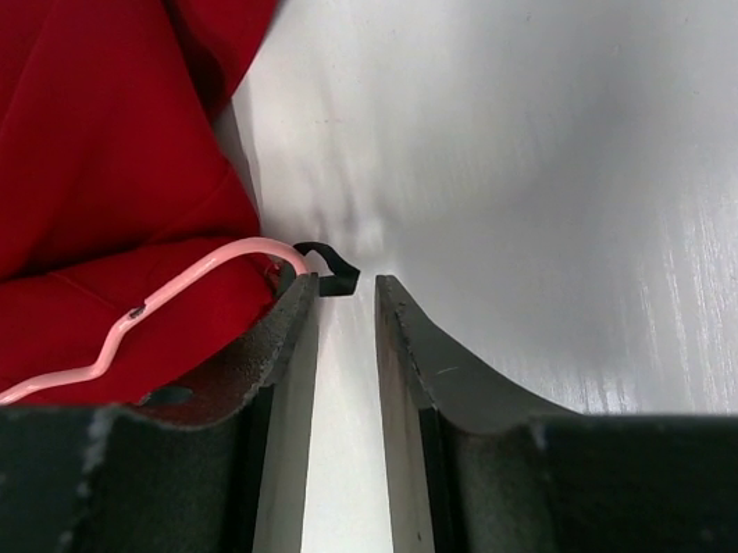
[request] Is pixel (328, 446) nearer to the camera than pixel (57, 97), or the other way round?
[reply] pixel (57, 97)
[request] The skirt located at (49, 129) is less than 20 inches from camera, true?
[reply] Yep.
[request] Nearer to camera: pixel (685, 253), or pixel (189, 331)?
[reply] pixel (685, 253)
[request] Is pixel (332, 164) located more distant from the camera compared to pixel (592, 70)?
[reply] Yep.
[request] Checking: how far is pixel (209, 64) from my camera right now? [inches] Just the number.
[reply] 8.1
